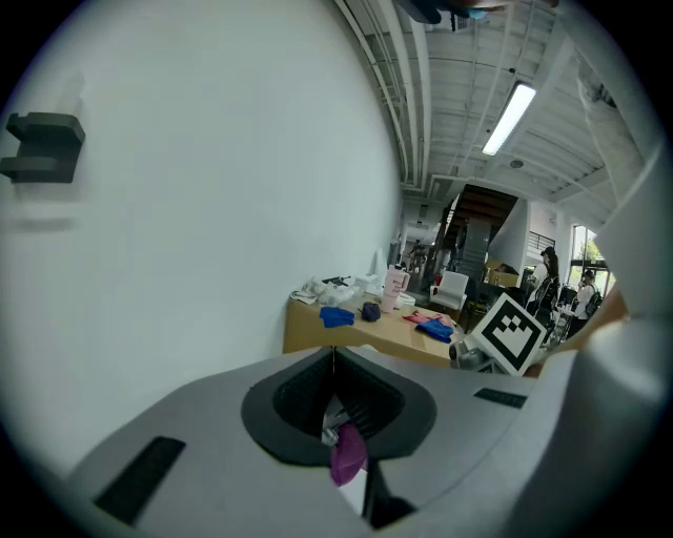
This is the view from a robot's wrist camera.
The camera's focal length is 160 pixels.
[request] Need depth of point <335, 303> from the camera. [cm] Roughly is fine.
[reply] 75 centimeters.
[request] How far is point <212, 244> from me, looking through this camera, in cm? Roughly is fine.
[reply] 38 centimeters.
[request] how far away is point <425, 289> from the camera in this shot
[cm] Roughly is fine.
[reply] 333 centimeters.
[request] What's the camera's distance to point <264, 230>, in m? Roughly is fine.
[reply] 0.53 meters.
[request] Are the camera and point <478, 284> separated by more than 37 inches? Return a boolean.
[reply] True
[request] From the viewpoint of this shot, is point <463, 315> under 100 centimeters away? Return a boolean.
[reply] False
